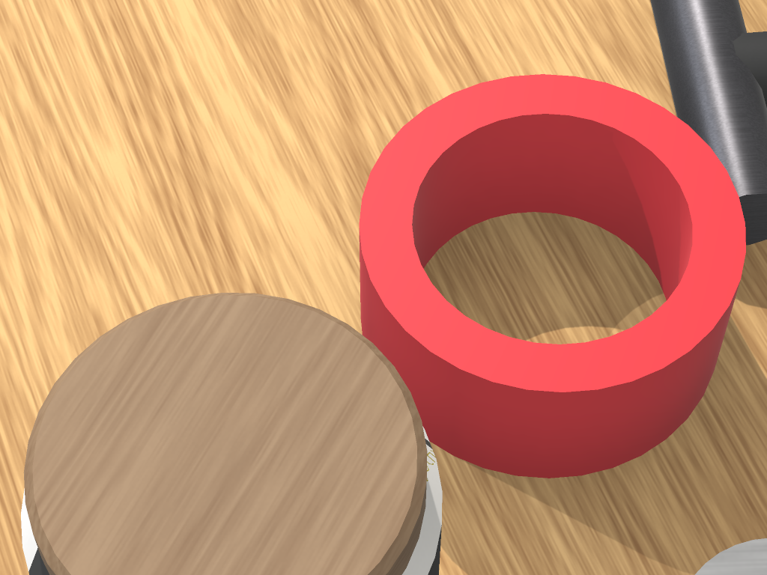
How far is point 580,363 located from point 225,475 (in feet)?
0.478

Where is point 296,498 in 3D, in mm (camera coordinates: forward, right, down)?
(366, -17, 41)

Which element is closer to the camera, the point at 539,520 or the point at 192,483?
the point at 192,483

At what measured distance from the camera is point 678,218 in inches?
20.75

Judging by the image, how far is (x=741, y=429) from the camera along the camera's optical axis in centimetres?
53.2

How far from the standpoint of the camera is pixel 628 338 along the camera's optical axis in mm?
492

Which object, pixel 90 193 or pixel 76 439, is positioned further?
pixel 90 193

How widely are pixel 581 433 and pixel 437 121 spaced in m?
0.097

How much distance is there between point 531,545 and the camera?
51.3 cm

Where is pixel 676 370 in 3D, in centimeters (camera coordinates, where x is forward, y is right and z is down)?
(49.5, 7.7, 2.2)

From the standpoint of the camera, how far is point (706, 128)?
561mm

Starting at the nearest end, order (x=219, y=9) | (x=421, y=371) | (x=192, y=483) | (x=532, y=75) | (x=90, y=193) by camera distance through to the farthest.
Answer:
1. (x=192, y=483)
2. (x=421, y=371)
3. (x=532, y=75)
4. (x=90, y=193)
5. (x=219, y=9)

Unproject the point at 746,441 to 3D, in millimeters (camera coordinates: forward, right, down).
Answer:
(530, 102, 43)

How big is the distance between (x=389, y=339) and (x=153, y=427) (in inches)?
5.62

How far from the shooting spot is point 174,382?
38.0cm

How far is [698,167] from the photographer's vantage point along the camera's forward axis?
0.522 metres

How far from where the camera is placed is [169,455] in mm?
371

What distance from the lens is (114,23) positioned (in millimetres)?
613

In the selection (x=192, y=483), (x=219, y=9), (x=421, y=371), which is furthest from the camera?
(x=219, y=9)

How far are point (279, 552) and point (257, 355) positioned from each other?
0.044 metres

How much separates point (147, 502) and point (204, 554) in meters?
0.016

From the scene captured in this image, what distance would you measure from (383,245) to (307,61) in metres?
0.117

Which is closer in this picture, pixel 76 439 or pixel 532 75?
pixel 76 439
